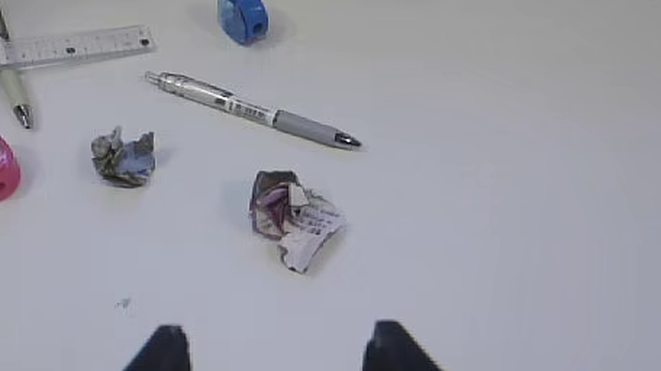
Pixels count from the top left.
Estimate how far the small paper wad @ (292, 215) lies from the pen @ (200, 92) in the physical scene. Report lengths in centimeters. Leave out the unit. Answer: 11.7
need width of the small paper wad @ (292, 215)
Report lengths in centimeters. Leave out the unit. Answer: 4.8
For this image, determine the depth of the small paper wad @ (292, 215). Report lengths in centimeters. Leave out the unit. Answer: 38.9
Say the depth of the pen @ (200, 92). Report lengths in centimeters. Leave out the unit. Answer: 45.5
